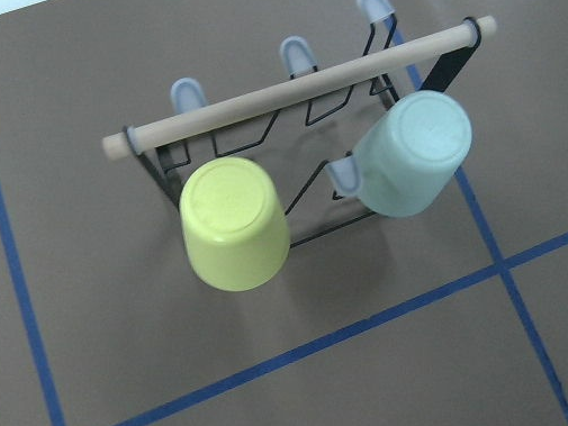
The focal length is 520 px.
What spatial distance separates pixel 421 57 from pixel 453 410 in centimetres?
30.5

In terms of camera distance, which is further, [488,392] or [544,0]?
[544,0]

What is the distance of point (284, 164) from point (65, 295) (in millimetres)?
225

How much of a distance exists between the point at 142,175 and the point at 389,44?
0.28 metres

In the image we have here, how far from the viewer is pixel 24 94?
50.2 cm

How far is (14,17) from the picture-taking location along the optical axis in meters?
0.52

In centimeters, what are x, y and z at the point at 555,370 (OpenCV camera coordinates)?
(24.3, 14.2, 46.0)

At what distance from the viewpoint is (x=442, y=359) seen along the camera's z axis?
0.46 m

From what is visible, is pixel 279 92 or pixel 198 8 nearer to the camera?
pixel 279 92

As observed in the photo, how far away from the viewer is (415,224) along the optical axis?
0.48m

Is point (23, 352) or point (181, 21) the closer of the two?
point (23, 352)

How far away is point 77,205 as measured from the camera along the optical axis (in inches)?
18.90

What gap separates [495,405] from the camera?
0.45 m

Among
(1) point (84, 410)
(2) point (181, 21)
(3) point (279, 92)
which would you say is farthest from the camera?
(2) point (181, 21)

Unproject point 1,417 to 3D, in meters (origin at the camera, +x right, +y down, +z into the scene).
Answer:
(-0.233, 0.169, 0.442)

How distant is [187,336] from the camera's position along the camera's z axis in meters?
0.46

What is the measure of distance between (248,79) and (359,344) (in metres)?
0.27

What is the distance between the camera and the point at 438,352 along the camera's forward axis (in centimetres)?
46.1

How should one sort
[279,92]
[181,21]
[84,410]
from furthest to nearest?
[181,21] > [84,410] > [279,92]

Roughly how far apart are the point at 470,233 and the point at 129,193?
31.8 centimetres

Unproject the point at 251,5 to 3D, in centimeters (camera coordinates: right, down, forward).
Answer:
(-3.3, -21.1, 52.9)

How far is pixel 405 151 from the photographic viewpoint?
13.15 inches

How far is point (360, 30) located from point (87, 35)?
271 mm
